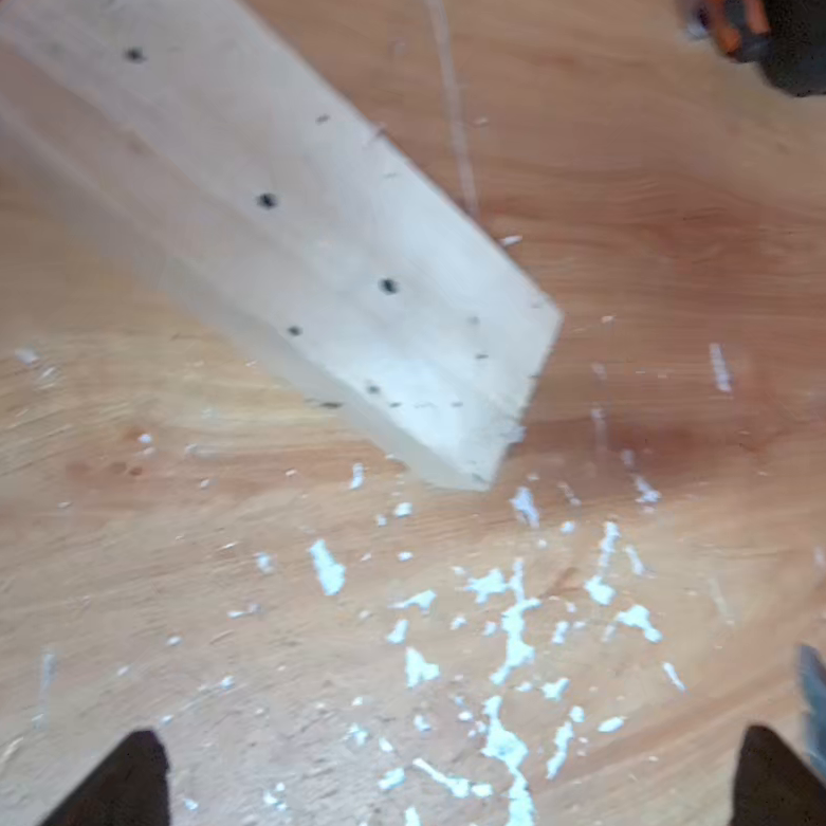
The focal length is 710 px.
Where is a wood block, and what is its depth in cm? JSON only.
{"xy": [124, 81], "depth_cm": 20.5}
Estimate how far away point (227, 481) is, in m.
0.249
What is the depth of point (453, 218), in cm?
26.6
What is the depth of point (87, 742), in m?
0.217
